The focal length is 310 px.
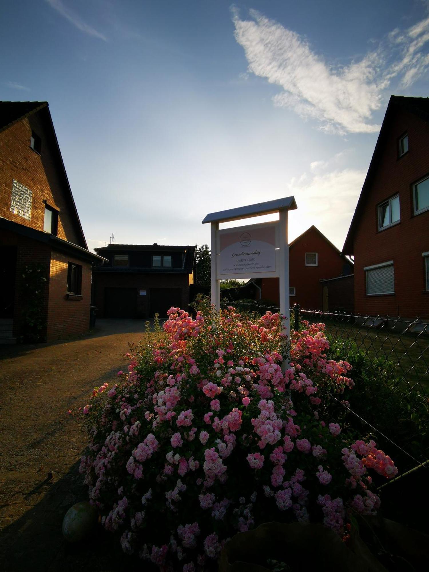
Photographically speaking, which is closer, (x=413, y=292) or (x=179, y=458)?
(x=179, y=458)

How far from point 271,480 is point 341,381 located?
1238 millimetres

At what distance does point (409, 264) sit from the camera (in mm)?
11781

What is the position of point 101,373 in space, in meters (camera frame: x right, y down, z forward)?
(-2.30, 1.79, 6.39)

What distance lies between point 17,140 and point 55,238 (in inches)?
194

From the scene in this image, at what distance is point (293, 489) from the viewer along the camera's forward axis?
5.26 feet

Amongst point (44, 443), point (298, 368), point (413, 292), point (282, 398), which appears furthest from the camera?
point (413, 292)

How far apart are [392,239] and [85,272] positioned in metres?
13.2

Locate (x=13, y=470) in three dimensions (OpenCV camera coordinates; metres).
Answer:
(-1.75, 1.61, 2.73)

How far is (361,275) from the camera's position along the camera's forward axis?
1545 cm

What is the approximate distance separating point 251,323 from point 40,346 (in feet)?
28.4

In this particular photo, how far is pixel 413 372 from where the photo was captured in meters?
3.66

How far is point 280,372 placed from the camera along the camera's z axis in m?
2.16

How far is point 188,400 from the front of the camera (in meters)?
2.12

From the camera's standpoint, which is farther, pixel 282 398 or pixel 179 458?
pixel 282 398

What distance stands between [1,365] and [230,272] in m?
6.18

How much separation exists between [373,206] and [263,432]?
15.5 m

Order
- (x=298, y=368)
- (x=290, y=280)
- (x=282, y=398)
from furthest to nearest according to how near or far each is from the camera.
(x=290, y=280)
(x=298, y=368)
(x=282, y=398)

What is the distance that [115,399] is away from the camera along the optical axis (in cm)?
271

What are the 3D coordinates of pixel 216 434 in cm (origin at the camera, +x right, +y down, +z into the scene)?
(1, 84, 179)

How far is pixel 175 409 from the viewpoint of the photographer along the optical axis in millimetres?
2002

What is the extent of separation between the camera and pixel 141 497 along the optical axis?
1843 mm

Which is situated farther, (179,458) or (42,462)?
(42,462)
